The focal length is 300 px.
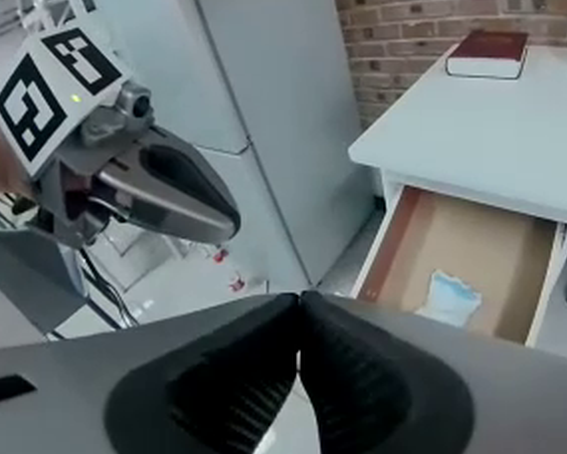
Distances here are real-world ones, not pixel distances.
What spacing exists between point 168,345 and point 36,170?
0.180 meters

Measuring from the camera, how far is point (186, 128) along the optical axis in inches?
34.41

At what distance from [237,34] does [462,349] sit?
2.489 feet

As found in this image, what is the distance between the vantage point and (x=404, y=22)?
77.9cm

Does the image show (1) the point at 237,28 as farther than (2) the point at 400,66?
No

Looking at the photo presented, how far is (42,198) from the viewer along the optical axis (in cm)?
19.5

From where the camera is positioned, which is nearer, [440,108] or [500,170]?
[500,170]

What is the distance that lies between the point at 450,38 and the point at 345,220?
0.817 metres

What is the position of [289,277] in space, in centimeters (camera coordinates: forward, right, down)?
(121.4, 2.3, 20.0)

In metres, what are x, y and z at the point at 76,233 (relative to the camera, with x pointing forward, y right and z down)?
(0.238, -0.177, 0.014)

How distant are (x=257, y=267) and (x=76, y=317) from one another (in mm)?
1125

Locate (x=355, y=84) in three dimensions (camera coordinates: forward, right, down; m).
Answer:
(1.094, 0.293, -0.564)

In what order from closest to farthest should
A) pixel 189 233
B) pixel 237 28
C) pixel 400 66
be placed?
pixel 189 233 → pixel 237 28 → pixel 400 66

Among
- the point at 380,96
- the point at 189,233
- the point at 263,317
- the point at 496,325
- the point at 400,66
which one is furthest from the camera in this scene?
the point at 380,96

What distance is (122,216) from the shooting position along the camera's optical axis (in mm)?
222

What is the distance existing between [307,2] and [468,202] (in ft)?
2.370

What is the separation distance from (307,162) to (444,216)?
496mm

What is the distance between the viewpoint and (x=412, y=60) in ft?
2.827

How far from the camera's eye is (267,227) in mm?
997

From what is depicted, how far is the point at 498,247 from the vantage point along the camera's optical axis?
0.536 meters

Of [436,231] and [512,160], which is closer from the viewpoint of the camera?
[512,160]

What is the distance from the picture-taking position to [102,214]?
9.23 inches

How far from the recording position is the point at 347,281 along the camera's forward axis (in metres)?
1.278
